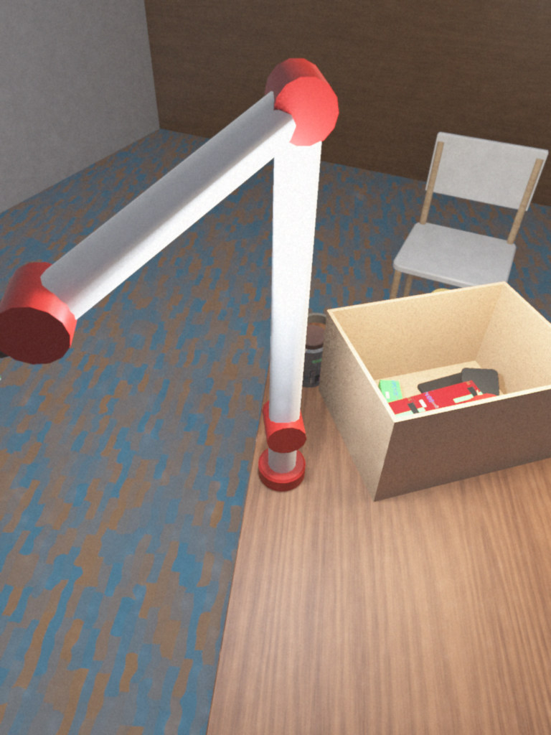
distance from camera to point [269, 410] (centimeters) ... 89
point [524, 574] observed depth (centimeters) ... 87
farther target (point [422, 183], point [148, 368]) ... point [422, 183]
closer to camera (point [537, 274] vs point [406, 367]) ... point [406, 367]
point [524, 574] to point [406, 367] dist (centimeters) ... 49
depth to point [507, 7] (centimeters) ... 303
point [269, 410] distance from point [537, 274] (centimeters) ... 259
